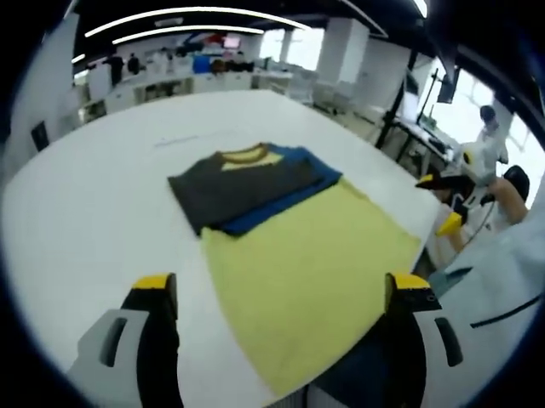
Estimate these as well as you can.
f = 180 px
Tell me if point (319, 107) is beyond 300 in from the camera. No.
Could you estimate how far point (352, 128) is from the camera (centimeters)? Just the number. 327.2
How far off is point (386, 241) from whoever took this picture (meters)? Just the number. 0.292
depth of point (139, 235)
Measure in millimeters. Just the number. 211
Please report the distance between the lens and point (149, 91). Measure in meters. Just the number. 2.712
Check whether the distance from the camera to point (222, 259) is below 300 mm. Yes.
